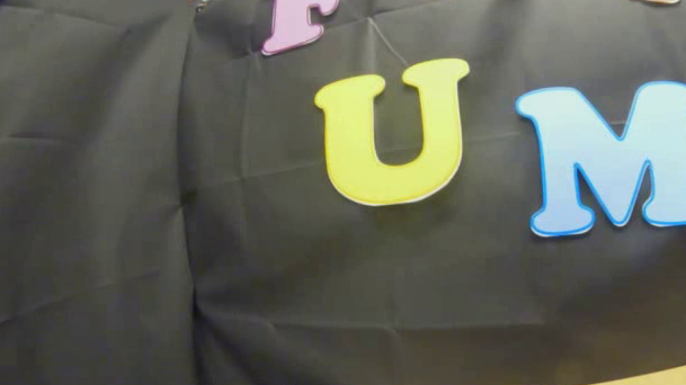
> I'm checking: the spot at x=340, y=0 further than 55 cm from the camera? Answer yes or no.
yes
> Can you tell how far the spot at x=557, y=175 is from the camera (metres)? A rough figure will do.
The spot at x=557, y=175 has a depth from the camera of 0.57 m.
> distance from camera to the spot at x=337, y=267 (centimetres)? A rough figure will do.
Measured from the camera, the spot at x=337, y=267 is 77 cm away.
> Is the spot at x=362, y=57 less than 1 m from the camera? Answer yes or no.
yes
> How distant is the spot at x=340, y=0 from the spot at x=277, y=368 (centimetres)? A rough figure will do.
The distance of the spot at x=277, y=368 from the spot at x=340, y=0 is about 112 cm.
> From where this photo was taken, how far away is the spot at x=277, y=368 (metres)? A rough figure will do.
The depth of the spot at x=277, y=368 is 0.84 m.
